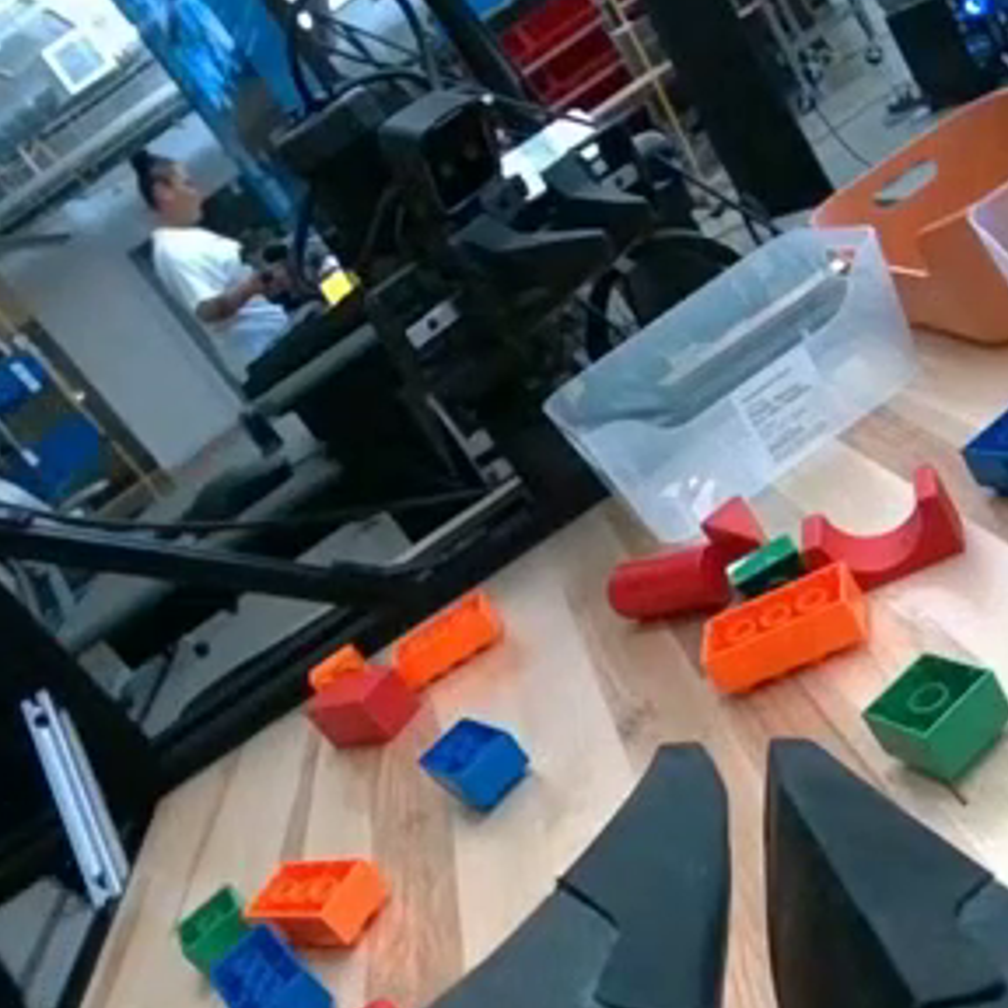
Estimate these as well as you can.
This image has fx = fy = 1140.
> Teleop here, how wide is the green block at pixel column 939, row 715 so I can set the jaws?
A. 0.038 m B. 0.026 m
A
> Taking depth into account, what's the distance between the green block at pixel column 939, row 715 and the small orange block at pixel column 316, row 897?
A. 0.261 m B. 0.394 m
A
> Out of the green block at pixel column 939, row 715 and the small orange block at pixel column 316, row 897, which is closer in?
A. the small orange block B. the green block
B
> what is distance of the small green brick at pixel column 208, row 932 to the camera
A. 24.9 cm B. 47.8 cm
B
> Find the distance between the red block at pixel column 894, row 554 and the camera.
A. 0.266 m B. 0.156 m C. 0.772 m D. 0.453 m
D
